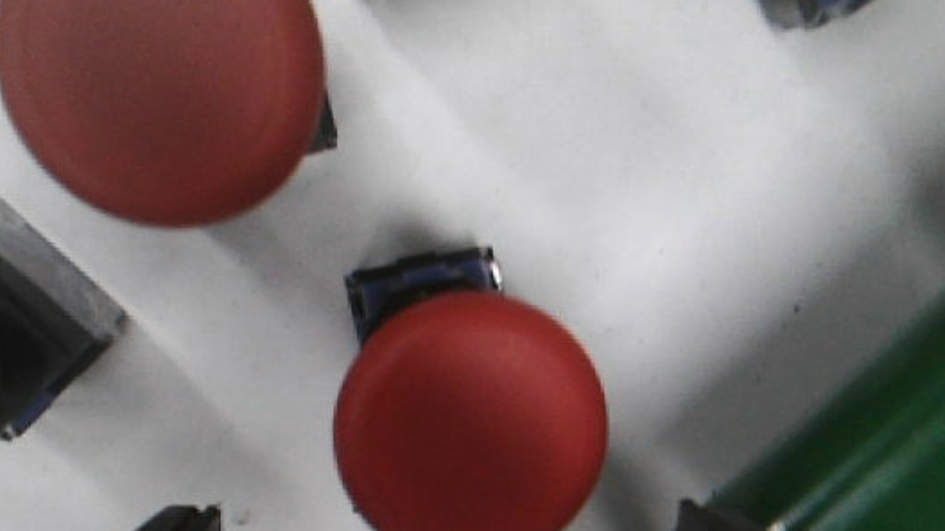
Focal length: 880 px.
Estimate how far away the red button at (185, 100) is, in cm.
10.3
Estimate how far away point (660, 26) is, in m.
0.19
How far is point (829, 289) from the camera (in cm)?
20.5
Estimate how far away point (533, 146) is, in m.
0.19
